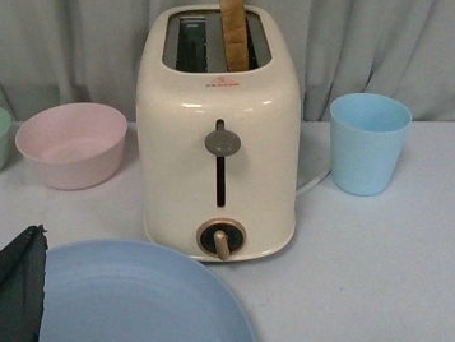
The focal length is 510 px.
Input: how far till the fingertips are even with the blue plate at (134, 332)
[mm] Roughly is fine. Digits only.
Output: 168
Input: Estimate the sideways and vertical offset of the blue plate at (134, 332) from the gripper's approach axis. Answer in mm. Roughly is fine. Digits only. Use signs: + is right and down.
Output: -51, 258
